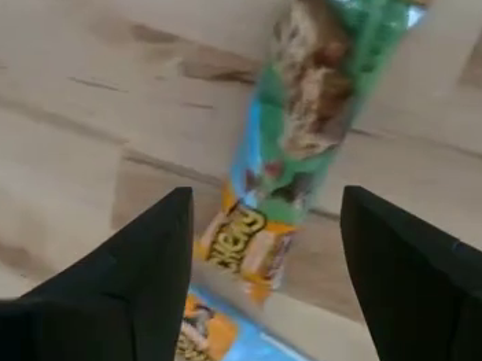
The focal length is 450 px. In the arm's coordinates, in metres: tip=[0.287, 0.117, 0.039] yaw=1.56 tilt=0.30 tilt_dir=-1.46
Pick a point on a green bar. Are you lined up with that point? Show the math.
Green bar: pixel (320, 114)
Spot straight below the gripper: (291, 150)
Offset right in the picture ≈ 0.008 m
Offset up in the picture ≈ 0.013 m
Picture right, in the arm's axes = (cos(yaw), sin(yaw)) = (cos(1.56), sin(1.56)) = (0.011, 1.000)
Picture up, in the arm's axes = (-sin(yaw), cos(yaw)) = (-1.000, 0.011)
Move = offset right × picture right + offset up × picture up = 0.008 × (0.011, 1.000) + 0.013 × (-1.000, 0.011) = (-0.013, 0.008) m
Goal = tip + move = (0.287, 0.117) + (-0.013, 0.008) = (0.274, 0.125) m
Distance to move = √((-0.013)² + 0.008²) = 0.015 m
Lined up (within 0.02 m)? 0.015 < 0.02, so yes
